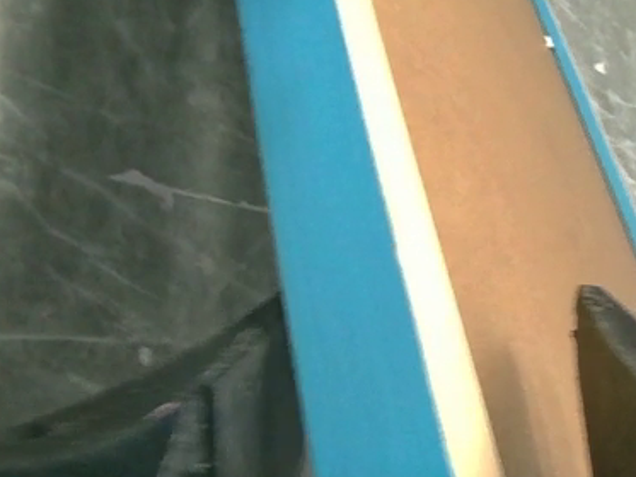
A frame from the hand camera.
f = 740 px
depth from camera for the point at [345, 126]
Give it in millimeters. 124 millimeters
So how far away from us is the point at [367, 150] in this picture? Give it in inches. 4.7 inches
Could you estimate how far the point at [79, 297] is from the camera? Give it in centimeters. 37.0 centimeters
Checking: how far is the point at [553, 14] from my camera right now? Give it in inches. 21.4 inches
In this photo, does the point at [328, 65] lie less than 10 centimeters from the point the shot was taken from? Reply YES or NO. NO
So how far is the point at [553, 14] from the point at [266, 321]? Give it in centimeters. 49.5 centimeters
